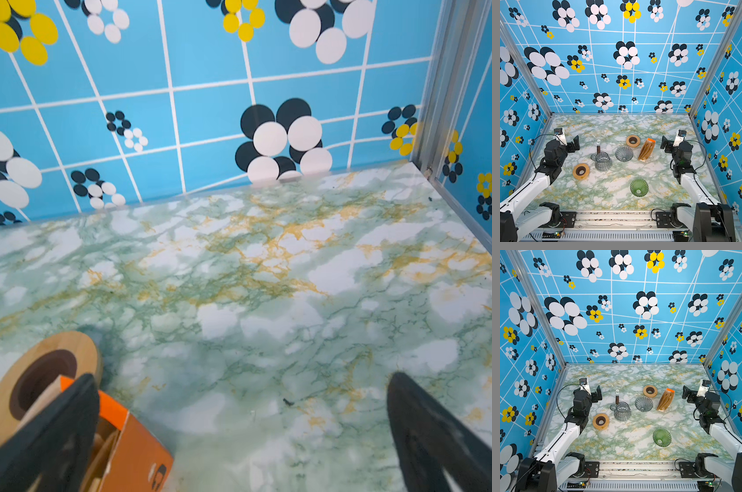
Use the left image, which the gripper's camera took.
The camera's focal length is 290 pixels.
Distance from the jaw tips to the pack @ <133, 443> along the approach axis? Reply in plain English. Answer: Along the tool axis, the pack @ <133, 443> sits beyond the tool tip by 1.4in.
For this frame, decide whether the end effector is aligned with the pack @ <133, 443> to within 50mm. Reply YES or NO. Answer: NO.
